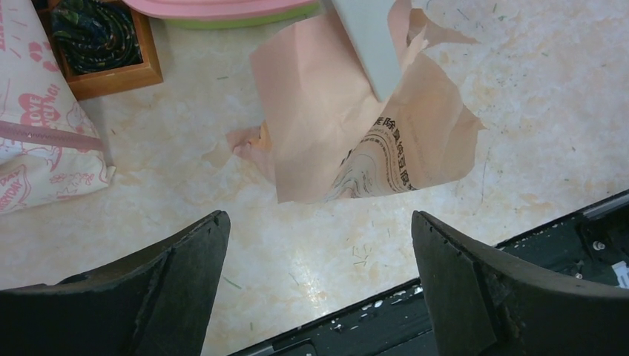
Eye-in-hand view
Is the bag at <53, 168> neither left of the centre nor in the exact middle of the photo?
No
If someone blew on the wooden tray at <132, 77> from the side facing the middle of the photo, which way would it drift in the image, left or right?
Left
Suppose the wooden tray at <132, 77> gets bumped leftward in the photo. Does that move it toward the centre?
No
